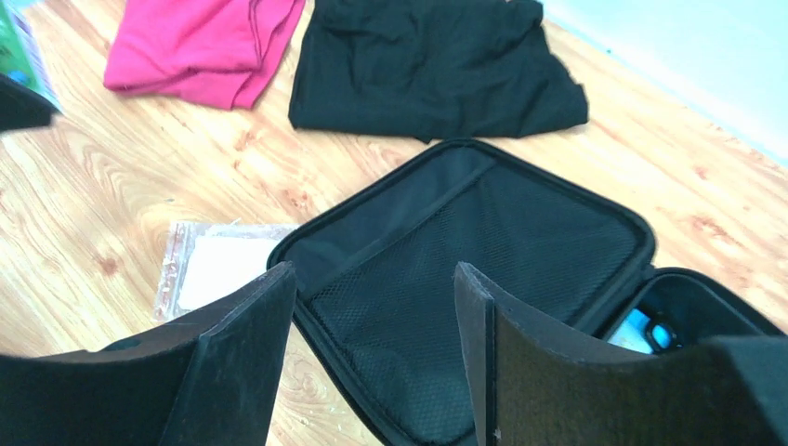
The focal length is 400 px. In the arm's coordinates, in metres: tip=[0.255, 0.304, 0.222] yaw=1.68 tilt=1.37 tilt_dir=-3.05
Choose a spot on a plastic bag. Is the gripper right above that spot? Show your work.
Plastic bag: at (217, 253)
Where the gripper would land: (360, 349)
Gap right in the picture ≈ -0.130 m
Gap up in the picture ≈ 0.091 m
Picture right, in the arm's axes = (cos(yaw), sin(yaw)) = (cos(1.68), sin(1.68)) = (-0.109, 0.994)
Picture up, in the arm's axes = (-sin(yaw), cos(yaw)) = (-0.994, -0.109)
Move = gap right × picture right + gap up × picture up = -0.130 × (-0.109, 0.994) + 0.091 × (-0.994, -0.109) = (-0.076, -0.139) m
Goal = tip + move = (0.255, 0.304) + (-0.076, -0.139) = (0.179, 0.165) m
Distance to move = √((-0.076)² + (-0.139)²) = 0.158 m
Lined up (within 0.02 m)? 0.158 ≥ 0.02, so no
